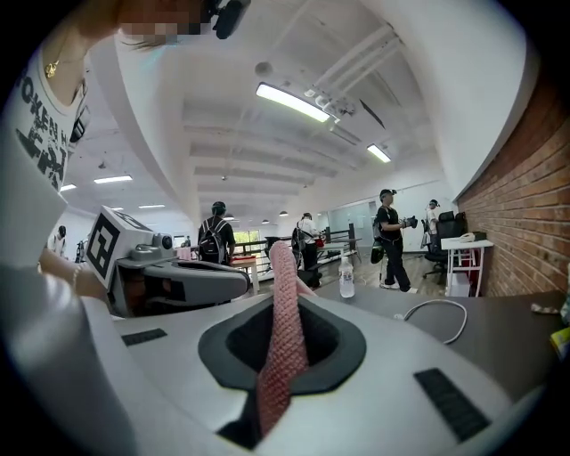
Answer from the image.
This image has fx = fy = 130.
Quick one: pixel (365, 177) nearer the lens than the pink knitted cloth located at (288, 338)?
nope
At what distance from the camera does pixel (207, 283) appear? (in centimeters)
10.5 cm
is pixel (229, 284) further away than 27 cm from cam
nope
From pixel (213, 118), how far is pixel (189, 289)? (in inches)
114.5 in
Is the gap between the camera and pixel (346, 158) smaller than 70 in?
nope
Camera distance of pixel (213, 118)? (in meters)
1.838 m
